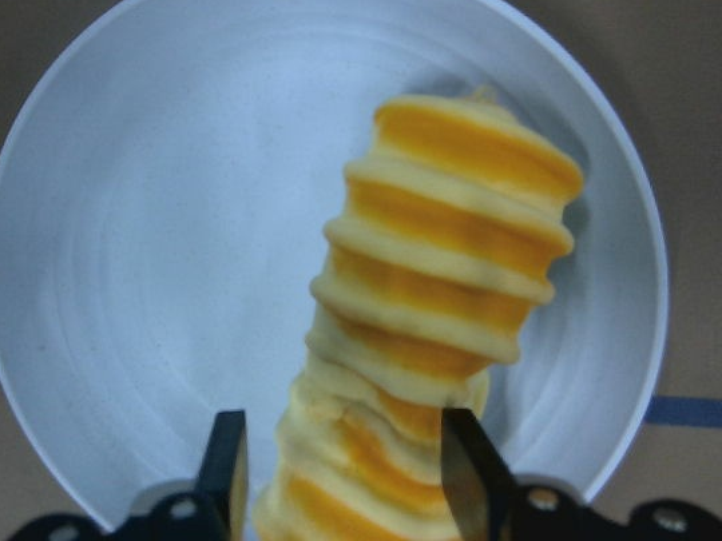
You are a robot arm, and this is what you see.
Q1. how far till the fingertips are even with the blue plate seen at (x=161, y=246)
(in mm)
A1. Still 54 millimeters.

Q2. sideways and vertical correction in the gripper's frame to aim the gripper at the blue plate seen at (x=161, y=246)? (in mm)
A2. You'd move 58 millimeters left and 43 millimeters up.

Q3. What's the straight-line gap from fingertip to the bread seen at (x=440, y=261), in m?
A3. About 0.054 meters.

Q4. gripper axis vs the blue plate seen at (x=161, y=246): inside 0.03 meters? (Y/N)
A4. N

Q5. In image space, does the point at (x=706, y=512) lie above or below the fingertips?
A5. The point at (x=706, y=512) appears below the fingertips in the photo.

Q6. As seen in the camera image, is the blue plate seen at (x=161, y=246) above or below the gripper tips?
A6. The blue plate seen at (x=161, y=246) appears above the gripper tips in the camera image.

